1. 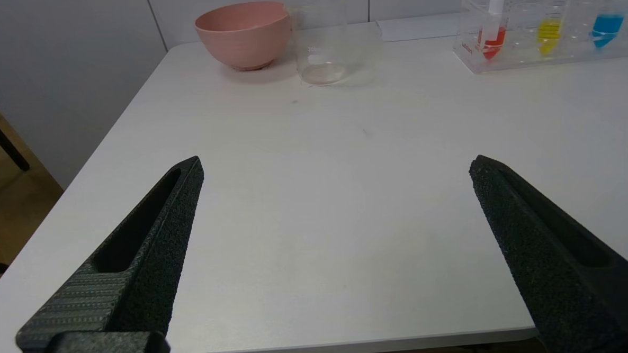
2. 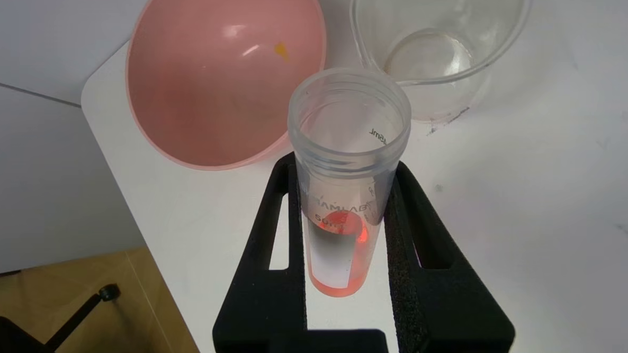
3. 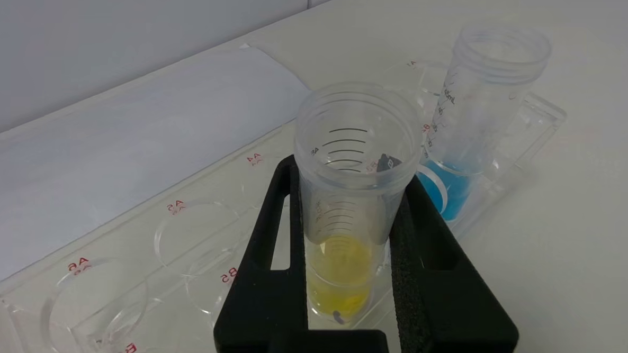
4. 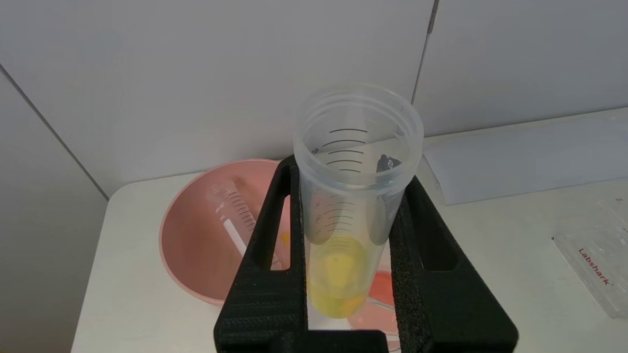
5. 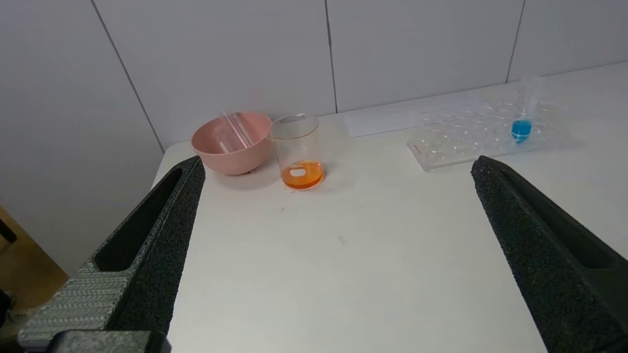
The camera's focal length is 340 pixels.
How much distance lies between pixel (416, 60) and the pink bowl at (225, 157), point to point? 45.0 centimeters
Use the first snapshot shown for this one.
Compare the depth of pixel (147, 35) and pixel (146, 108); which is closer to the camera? Pixel (146, 108)
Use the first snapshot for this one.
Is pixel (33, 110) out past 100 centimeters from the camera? No
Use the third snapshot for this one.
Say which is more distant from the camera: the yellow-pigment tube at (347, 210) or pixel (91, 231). Pixel (91, 231)
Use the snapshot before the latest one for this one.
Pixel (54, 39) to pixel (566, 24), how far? 51.4 centimeters
